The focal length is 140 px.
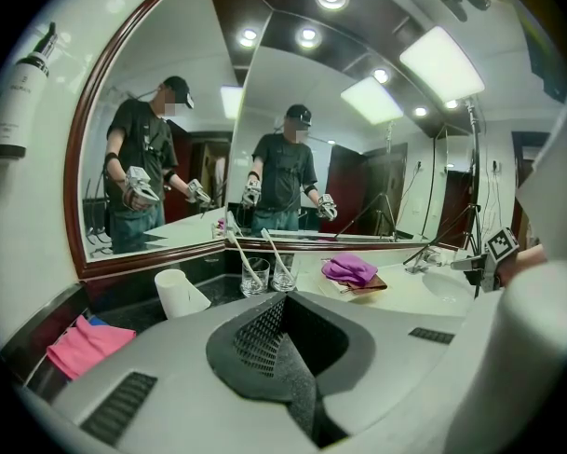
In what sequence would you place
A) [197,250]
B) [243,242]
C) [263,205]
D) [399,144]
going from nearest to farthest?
[197,250] < [243,242] < [263,205] < [399,144]

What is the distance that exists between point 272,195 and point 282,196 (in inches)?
3.09

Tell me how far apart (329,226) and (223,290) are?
1844 mm

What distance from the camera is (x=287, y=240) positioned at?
48.1 centimetres

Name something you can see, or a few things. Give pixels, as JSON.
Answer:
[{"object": "toothbrush", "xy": [240, 255]}, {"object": "glass cup", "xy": [255, 278]}]

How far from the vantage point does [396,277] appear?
1.790 ft

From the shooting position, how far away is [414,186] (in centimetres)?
117.5

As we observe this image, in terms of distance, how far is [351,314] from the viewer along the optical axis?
6.8 cm

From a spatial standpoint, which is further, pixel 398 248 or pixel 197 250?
pixel 398 248

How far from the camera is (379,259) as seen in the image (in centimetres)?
61.9

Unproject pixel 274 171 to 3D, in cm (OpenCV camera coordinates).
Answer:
(-7.1, -41.2, 100.2)

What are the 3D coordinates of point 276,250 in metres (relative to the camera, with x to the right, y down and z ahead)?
(-0.024, 0.074, 0.439)

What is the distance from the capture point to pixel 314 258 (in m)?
0.510

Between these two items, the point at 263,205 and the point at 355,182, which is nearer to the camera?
the point at 263,205

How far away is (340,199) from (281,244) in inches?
69.64

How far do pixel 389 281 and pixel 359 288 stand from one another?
291 mm

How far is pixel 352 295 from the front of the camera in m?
0.352

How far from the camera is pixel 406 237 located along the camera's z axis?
1.251 metres
